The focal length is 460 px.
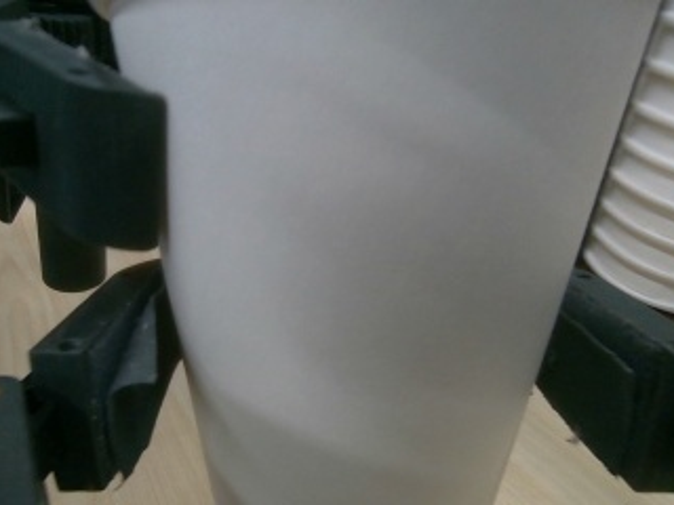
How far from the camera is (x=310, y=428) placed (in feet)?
0.206

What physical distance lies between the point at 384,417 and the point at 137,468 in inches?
4.90

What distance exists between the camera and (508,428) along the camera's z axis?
2.89 inches

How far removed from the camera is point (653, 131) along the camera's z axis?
0.178m

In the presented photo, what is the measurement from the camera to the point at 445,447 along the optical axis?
0.217 feet

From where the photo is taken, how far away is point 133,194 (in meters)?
0.060

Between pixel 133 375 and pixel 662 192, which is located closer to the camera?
pixel 133 375

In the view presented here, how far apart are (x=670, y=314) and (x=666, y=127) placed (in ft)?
0.248

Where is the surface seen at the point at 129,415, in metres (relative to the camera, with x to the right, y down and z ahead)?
(-0.029, 0.023, 0.063)

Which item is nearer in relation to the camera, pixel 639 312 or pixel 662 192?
pixel 639 312

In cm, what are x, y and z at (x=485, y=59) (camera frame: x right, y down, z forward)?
(1.4, -1.8, 4.3)

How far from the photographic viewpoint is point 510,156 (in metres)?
0.049

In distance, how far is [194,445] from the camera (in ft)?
0.514

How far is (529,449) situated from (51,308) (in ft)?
0.713

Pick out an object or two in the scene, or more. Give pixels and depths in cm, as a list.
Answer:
- cup [357, 261]: 5.2 cm

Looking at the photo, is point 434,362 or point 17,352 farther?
point 17,352

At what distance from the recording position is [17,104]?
60 mm
